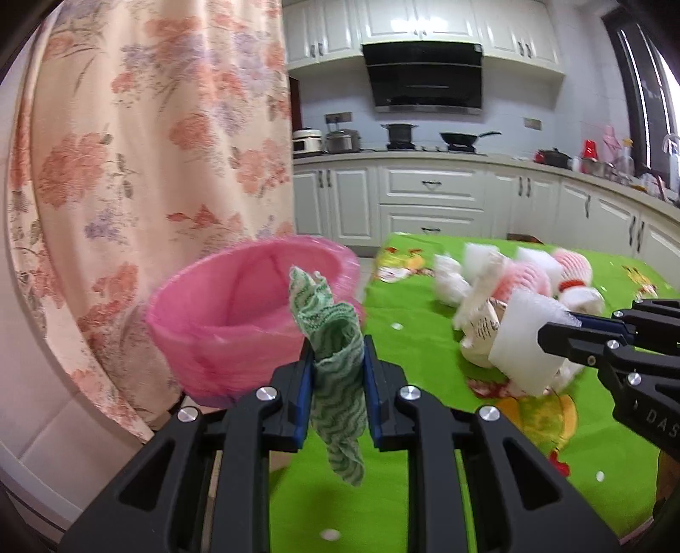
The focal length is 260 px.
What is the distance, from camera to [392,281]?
390mm

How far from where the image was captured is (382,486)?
140 millimetres

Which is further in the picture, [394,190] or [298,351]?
[394,190]

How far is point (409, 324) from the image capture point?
0.985 feet

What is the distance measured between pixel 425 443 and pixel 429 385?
0.180 m

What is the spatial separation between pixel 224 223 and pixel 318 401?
416 millimetres

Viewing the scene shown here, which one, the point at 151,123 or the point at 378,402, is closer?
the point at 378,402

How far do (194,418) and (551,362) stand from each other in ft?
0.589

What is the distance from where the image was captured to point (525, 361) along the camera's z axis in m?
0.127

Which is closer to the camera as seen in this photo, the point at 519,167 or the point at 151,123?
the point at 151,123

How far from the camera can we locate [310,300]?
0.355ft

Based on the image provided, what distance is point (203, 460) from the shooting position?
0.184ft

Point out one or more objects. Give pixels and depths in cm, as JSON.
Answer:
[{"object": "green-and-white patterned cloth", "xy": [336, 340], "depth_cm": 10.6}, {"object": "foam", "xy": [525, 345], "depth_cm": 12.5}, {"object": "pink-lined trash bin", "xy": [238, 315], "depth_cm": 40.1}, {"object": "floral curtain", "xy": [149, 128], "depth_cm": 28.4}, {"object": "bright green cloth", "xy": [418, 354], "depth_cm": 25.4}]

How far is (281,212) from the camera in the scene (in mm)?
670

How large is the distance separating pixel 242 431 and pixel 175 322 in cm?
28.2

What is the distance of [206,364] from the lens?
0.180 m

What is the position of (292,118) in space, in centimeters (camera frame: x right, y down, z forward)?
(-43.0, -149.3, 206.7)

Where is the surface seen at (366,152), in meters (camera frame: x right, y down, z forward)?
(0.186, -0.861, 1.624)
